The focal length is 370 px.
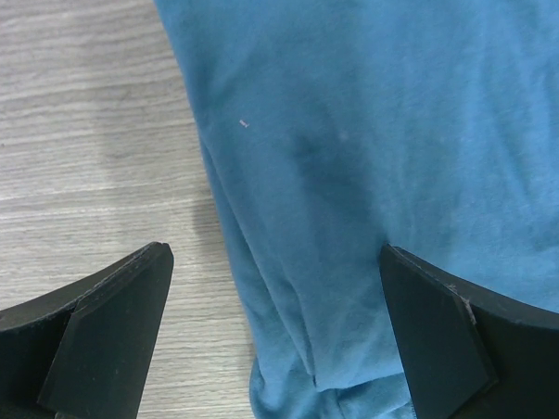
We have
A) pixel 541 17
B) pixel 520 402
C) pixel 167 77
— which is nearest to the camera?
pixel 520 402

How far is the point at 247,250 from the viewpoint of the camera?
154mm

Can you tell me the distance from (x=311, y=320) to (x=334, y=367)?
0.02 m

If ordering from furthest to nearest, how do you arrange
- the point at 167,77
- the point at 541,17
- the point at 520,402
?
the point at 167,77
the point at 541,17
the point at 520,402

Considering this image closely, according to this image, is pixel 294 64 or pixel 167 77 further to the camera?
pixel 167 77

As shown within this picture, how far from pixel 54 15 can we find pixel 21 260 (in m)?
0.12

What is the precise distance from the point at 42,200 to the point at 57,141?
31 mm

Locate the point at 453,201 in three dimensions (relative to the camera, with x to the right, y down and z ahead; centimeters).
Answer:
(6.6, -0.3, 13.6)

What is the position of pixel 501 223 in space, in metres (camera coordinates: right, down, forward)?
(0.084, 0.005, 0.136)

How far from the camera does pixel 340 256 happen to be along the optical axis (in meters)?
0.14

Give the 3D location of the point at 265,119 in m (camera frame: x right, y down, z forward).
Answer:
(-0.005, -0.034, 0.136)

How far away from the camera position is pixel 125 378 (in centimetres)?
10.7

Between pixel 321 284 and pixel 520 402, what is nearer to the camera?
pixel 520 402

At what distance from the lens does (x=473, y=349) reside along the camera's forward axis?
3.11 inches

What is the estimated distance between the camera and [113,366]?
0.327ft

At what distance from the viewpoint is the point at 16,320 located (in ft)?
0.24

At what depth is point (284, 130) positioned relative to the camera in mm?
135

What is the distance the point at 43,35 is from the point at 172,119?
6.5cm

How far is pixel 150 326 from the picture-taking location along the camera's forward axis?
127 millimetres

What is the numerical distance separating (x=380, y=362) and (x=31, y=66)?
7.84 inches

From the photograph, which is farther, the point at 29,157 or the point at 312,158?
the point at 29,157

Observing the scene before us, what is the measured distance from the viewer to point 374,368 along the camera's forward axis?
0.15 metres

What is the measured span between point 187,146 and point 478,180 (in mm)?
121
